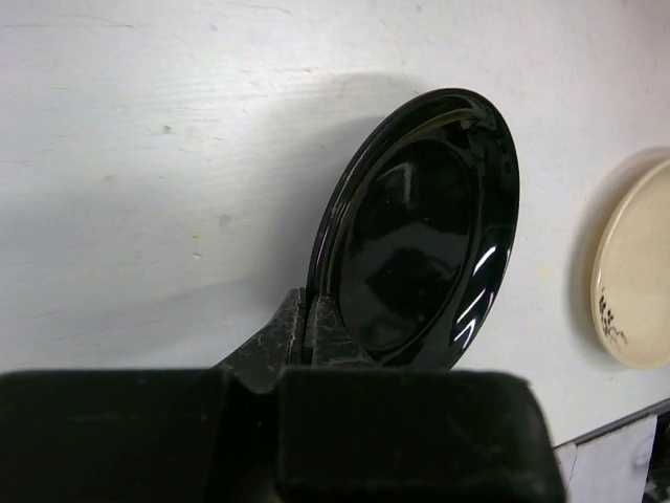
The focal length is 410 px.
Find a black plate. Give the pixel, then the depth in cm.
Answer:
(418, 241), 19.8 cm

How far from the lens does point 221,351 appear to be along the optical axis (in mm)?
197

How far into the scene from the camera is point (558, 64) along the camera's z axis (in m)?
0.23

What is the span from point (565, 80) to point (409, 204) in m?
0.14

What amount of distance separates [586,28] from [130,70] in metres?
0.25

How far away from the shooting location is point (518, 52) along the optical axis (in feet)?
0.73

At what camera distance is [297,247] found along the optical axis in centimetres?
20.0

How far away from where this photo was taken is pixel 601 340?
27.8 centimetres

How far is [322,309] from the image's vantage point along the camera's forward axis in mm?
122

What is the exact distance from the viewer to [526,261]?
254 mm

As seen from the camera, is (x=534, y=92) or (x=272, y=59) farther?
(x=534, y=92)

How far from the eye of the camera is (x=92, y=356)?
177 millimetres

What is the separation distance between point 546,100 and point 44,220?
26.1 centimetres

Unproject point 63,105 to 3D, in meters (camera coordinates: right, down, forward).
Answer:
(-0.100, -0.057, 0.155)

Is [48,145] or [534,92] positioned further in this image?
[534,92]

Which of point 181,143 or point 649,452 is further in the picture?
point 649,452

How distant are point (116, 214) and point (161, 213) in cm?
1.7

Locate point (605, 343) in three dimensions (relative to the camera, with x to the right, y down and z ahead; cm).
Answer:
(19.1, 6.0, 27.9)
